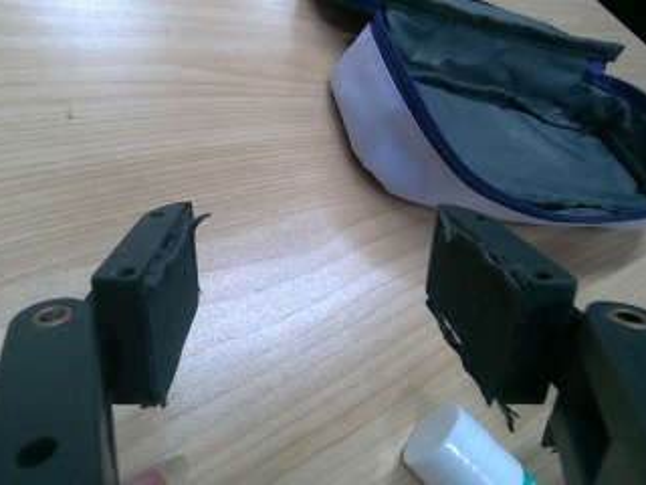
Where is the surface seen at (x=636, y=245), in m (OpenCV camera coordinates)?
(0.191, 0.002, 0.283)

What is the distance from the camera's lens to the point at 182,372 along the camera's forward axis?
135 mm

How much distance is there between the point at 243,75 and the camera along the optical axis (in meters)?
0.22

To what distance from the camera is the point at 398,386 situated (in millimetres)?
164

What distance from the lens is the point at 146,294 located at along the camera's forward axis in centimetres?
7.3

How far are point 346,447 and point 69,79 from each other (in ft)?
0.59

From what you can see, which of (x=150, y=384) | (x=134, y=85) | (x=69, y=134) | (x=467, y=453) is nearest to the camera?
(x=150, y=384)

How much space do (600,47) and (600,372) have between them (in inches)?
12.47

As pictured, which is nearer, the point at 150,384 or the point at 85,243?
the point at 150,384

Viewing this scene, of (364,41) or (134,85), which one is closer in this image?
(134,85)

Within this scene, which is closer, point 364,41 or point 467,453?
point 467,453

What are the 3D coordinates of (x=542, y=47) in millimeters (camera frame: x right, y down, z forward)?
(142, -127, 296)

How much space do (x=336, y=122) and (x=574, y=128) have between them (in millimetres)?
190

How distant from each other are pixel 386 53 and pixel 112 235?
0.483 ft

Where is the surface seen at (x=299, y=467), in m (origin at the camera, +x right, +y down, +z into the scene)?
(-0.007, 0.070, 0.135)

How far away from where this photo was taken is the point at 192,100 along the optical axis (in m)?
0.20

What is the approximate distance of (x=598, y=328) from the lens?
69mm

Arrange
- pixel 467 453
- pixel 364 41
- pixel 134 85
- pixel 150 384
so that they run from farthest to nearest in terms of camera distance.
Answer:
pixel 364 41 > pixel 134 85 > pixel 467 453 > pixel 150 384

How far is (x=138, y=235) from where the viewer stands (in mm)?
86

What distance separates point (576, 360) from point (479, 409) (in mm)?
110

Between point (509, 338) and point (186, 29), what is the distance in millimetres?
220

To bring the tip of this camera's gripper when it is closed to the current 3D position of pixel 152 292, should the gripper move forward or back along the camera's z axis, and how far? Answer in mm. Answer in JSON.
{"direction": "back", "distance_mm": 34}

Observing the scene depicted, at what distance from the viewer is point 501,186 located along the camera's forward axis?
0.24m

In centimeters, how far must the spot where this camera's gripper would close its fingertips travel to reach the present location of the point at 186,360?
6.5

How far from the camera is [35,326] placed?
66mm

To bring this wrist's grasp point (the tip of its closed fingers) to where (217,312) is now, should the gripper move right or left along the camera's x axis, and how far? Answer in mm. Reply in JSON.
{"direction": "left", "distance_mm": 33}

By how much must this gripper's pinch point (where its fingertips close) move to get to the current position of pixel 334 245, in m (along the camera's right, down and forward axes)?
(0.009, 0.006, 0.079)
